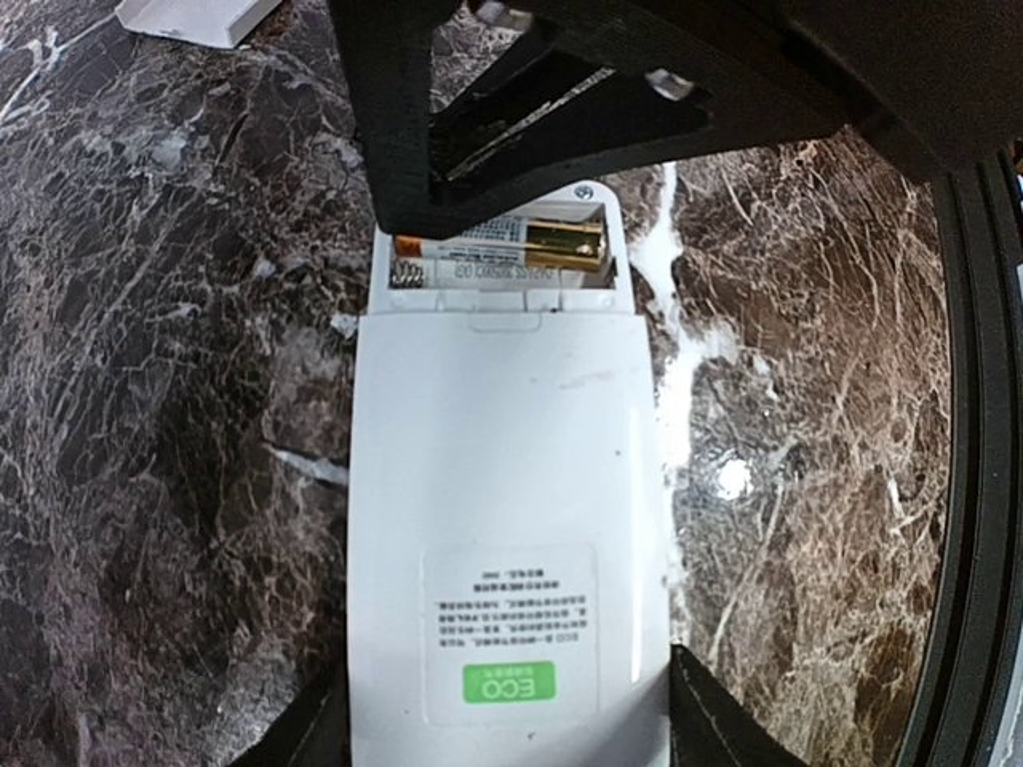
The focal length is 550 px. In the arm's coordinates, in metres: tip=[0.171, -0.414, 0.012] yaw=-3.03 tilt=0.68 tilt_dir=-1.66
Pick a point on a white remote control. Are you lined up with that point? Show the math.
White remote control: pixel (504, 480)
Spot straight below the gripper: (511, 676)
Error right in the image ≈ -0.003 m
Error up in the image ≈ 0.037 m
Image right, in the arm's axes = (cos(yaw), sin(yaw)) = (cos(-3.03), sin(-3.03)) = (-0.994, -0.111)
Image up, in the arm's axes = (-sin(yaw), cos(yaw)) = (0.111, -0.994)
Move = error right × image right + error up × image up = -0.003 × (-0.994, -0.111) + 0.037 × (0.111, -0.994) = (0.007, -0.036) m
Goal = tip + move = (0.171, -0.414) + (0.007, -0.036) = (0.178, -0.450) m
Distance to move = √(0.007² + (-0.036)²) = 0.037 m
Lined up (within 0.02 m)? 0.037 ≥ 0.02, so no
